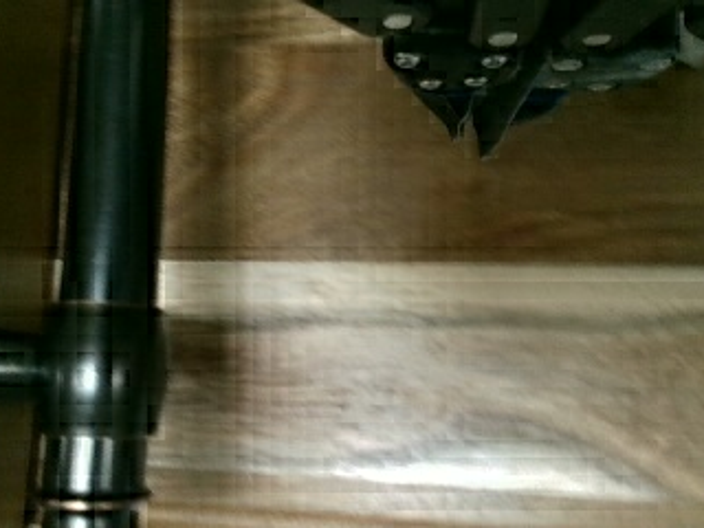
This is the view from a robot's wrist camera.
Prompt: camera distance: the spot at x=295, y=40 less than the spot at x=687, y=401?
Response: no

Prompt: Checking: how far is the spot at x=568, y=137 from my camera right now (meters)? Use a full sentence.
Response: The z-distance from the camera to the spot at x=568, y=137 is 0.212 meters.

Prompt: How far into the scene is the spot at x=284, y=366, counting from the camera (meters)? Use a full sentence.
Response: Looking through the camera, the spot at x=284, y=366 is about 0.213 meters away.

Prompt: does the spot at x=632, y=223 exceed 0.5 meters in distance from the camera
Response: no

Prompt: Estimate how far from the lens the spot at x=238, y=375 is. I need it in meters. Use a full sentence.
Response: The spot at x=238, y=375 appears at a camera distance of 0.215 meters.

